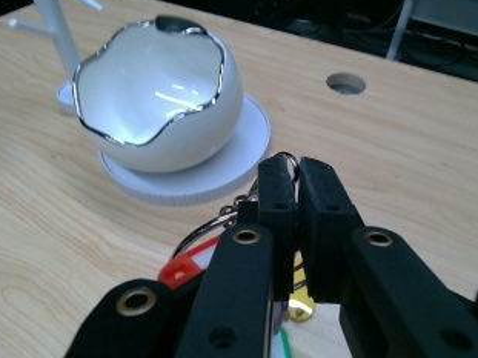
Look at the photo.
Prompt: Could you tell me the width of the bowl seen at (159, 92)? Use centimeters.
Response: 12.2 cm

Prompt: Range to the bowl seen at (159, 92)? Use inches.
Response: 13.2 in

